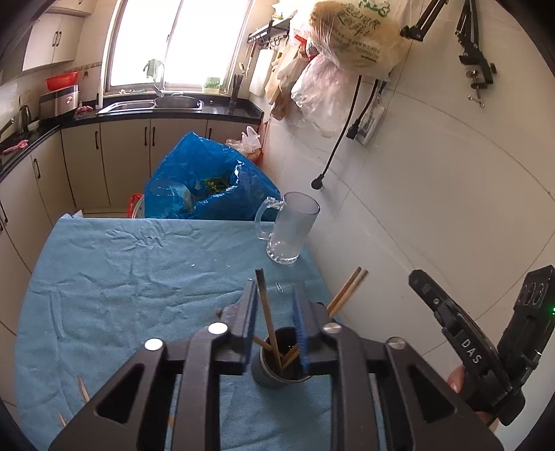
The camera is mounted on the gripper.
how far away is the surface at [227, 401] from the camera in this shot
I'd say 9.6 in.
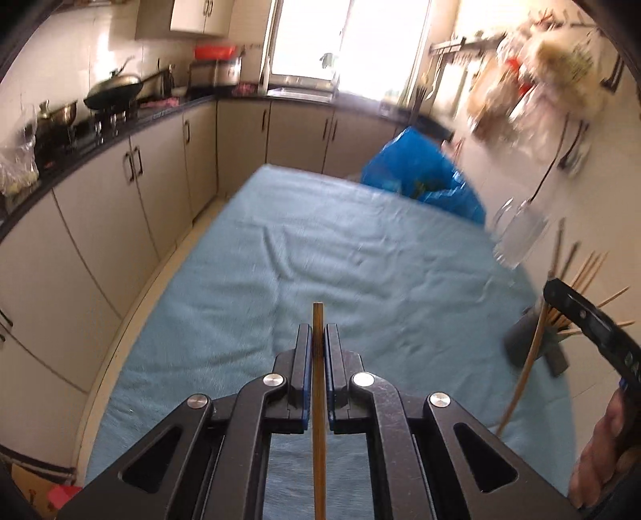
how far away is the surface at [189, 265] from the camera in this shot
I'd say 11.8 in.
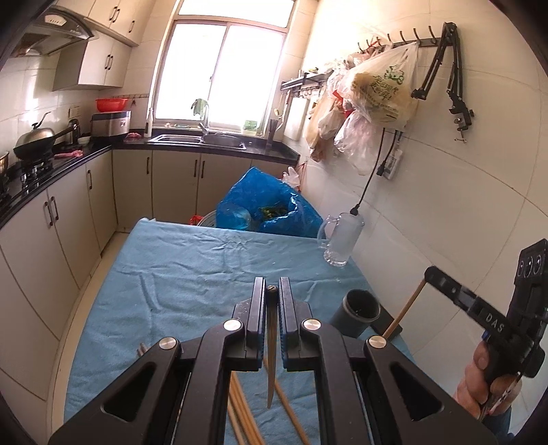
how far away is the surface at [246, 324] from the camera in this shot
I'd say 3.3 in.
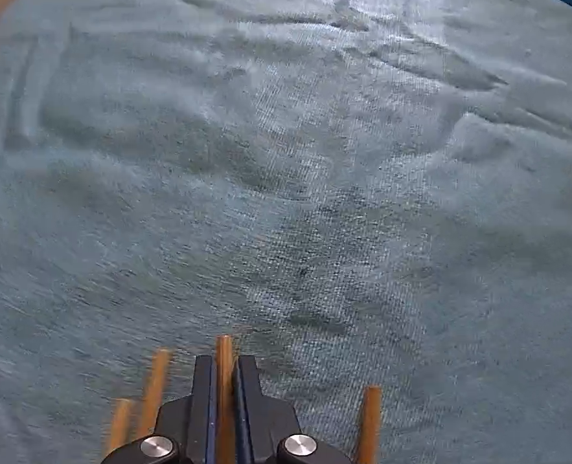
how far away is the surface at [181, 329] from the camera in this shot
I'd say 5.2 in.
